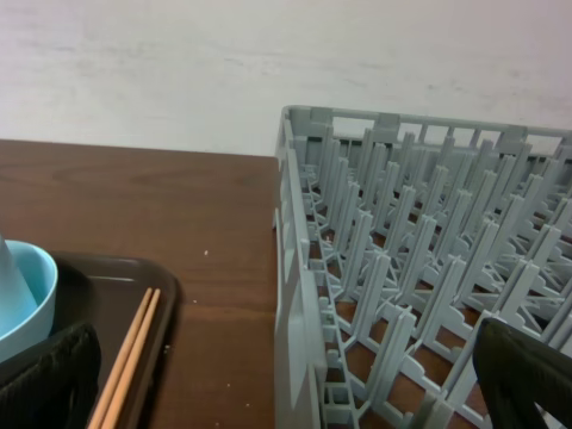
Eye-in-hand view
Say whether the brown serving tray seen at column 105, row 281 is less than 60cm from the pincer tips.
Yes

fingers -> the wooden chopstick seen at column 107, row 392: lateral, vertical, depth? A rough figure will do. Reply in plain English.
The move that takes the tool tip to the wooden chopstick seen at column 107, row 392, in its own frame, is 11cm to the left, 13cm down and 10cm forward.

